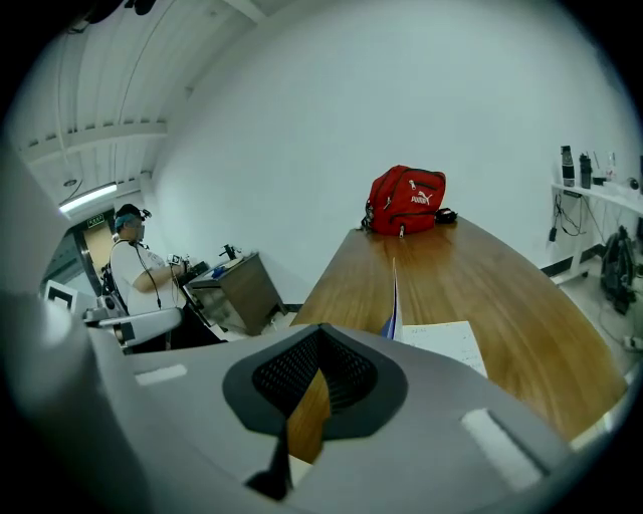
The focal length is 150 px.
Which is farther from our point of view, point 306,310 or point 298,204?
point 298,204

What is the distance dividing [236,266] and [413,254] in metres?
1.24

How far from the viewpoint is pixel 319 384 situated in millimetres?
186

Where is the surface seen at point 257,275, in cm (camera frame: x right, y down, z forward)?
(-59.5, 20.4, 134.6)

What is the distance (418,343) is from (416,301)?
0.10 metres

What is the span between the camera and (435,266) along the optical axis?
340 millimetres

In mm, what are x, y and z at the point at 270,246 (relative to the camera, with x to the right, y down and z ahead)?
(-444, -63, 1288)

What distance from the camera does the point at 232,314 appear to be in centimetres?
118.2

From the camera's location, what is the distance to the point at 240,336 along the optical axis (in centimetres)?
141.6

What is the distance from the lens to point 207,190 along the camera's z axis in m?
1.29

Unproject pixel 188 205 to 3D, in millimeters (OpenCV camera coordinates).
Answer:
(-1684, -613, 1511)

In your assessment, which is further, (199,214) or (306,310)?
(199,214)

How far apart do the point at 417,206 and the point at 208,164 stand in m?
1.74

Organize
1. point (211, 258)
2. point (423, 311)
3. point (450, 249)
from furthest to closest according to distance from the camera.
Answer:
point (211, 258)
point (450, 249)
point (423, 311)

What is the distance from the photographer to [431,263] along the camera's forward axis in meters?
0.36

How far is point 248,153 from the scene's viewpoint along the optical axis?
975 mm

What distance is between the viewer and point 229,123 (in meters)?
0.91

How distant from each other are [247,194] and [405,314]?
4.327 ft

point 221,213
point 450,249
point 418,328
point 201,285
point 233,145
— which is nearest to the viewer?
point 418,328

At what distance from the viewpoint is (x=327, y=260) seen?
3.750ft

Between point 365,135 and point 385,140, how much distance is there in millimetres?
114

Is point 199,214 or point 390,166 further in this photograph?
point 199,214

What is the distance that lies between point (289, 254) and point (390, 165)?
0.96 metres
